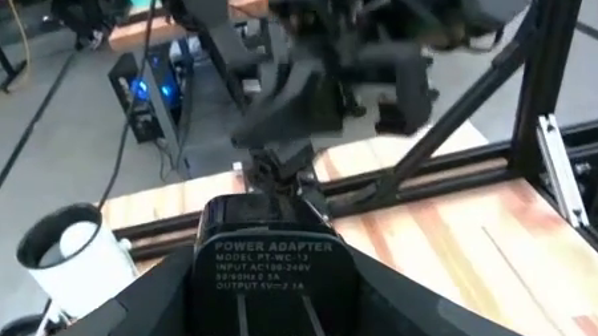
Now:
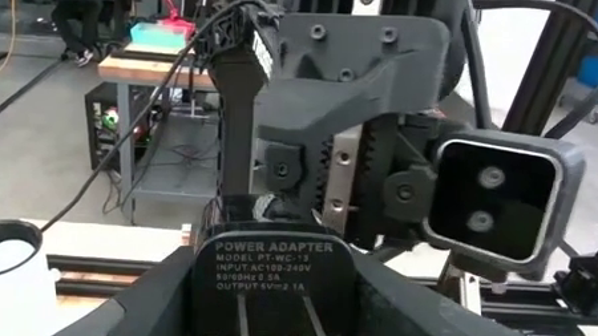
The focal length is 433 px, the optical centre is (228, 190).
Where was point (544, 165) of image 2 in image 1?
moved
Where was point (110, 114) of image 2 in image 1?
[137, 85]
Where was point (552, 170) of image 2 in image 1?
moved
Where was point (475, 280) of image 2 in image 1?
[553, 128]
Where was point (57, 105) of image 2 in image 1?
[87, 93]
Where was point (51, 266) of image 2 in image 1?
[119, 238]
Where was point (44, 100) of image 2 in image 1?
[74, 93]
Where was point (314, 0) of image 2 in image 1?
moved
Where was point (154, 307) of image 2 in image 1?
on the gripper
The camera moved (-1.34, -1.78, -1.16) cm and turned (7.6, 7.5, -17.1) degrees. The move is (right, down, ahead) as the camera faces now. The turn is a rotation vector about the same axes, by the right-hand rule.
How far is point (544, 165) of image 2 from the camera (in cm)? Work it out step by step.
Same point in image 1: it moved, so can't triangulate
Depth by eye ≈ 15.3 cm
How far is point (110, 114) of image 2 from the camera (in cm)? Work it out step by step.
Same point in image 1: (137, 85)
Lens distortion: small
With the camera's turn undone = (137, 85) rotated by (-7.6, -7.5, 17.1) degrees = (107, 111)
Shift in x = 107 − 110 = -3 px, too small to triangulate
Depth by eye ≈ 241.5 cm
